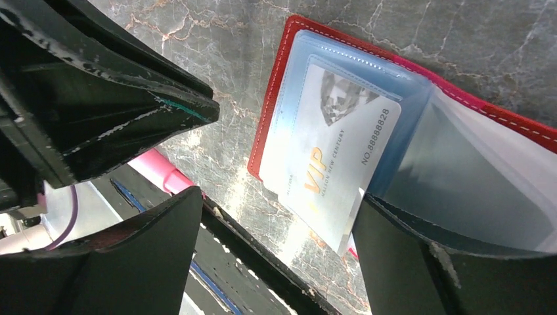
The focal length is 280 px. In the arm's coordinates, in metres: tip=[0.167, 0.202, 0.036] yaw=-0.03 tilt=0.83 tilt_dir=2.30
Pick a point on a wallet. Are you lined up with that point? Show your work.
Wallet: at (372, 130)
Spot straight below the gripper: (292, 181)
Error right in the picture: about 0.046 m
Error up in the picture: about 0.037 m
Picture right, in the arm's axes = (cos(yaw), sin(yaw)) = (cos(-0.03), sin(-0.03)) = (1.000, -0.030)
Picture up, in the arm's axes = (-sin(yaw), cos(yaw)) = (0.030, 1.000)
Move = error right * picture right + error up * picture up = 0.046 * (1.000, -0.030) + 0.037 * (0.030, 1.000) = (0.047, 0.036) m
Goal = tip + move = (0.167, 0.202) + (0.047, 0.036) = (0.214, 0.238) m
Length of the move = sqrt(0.047^2 + 0.036^2) = 0.059 m
Lined up (within 0.02 m)? 0.059 >= 0.02, so no
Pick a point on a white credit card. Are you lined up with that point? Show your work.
White credit card: at (347, 117)
Spot straight below the gripper: (292, 181)
Error right in the picture: about 0.034 m
Error up in the picture: about 0.041 m
Picture right, in the arm's axes = (cos(yaw), sin(yaw)) = (cos(-0.03), sin(-0.03)) = (1.000, -0.030)
Picture up, in the arm's axes = (-sin(yaw), cos(yaw)) = (0.030, 1.000)
Move = error right * picture right + error up * picture up = 0.034 * (1.000, -0.030) + 0.041 * (0.030, 1.000) = (0.035, 0.040) m
Goal = tip + move = (0.167, 0.202) + (0.035, 0.040) = (0.202, 0.242) m
Length of the move = sqrt(0.035^2 + 0.040^2) = 0.053 m
Lined up (within 0.02 m)? 0.053 >= 0.02, so no
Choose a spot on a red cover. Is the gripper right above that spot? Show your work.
Red cover: at (534, 130)
Spot straight below the gripper: (292, 181)
Error right in the picture: about 0.097 m
Error up in the picture: about 0.041 m
Picture right, in the arm's axes = (cos(yaw), sin(yaw)) = (cos(-0.03), sin(-0.03)) = (1.000, -0.030)
Picture up, in the arm's axes = (-sin(yaw), cos(yaw)) = (0.030, 1.000)
Move = error right * picture right + error up * picture up = 0.097 * (1.000, -0.030) + 0.041 * (0.030, 1.000) = (0.098, 0.038) m
Goal = tip + move = (0.167, 0.202) + (0.098, 0.038) = (0.265, 0.240) m
Length of the move = sqrt(0.098^2 + 0.038^2) = 0.105 m
Lined up (within 0.02 m)? 0.105 >= 0.02, so no
